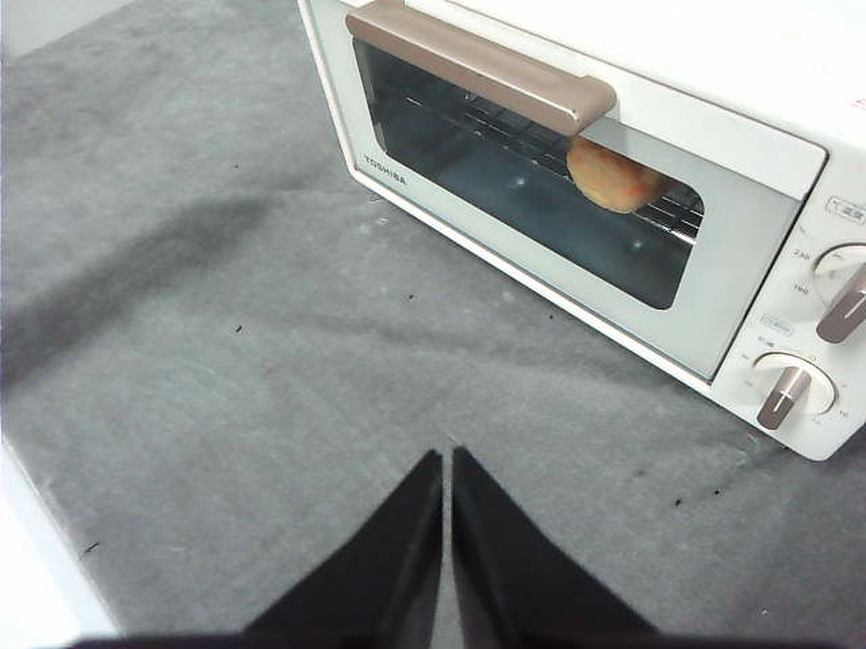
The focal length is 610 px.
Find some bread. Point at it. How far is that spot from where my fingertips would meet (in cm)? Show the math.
Where the fingertips would meet: pixel (448, 468), depth ≈ 12.3 cm
Bread: pixel (610, 177), depth ≈ 30.3 cm
Ahead = object depth - fingertip depth = 30.3 - 12.3 = 18.0 cm
Right of the fingertips ≈ 8.2 cm
Down from the fingertips ≈ -10.1 cm
Total distance = √(ahead² + right² + down²) = √(18.0² + 8.2² + (-10.1)²) = 22.2 cm
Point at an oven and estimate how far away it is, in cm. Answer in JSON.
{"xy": [757, 175], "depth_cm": 22.9}
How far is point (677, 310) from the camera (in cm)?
31.7
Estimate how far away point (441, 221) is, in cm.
43.6
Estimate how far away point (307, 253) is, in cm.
47.1
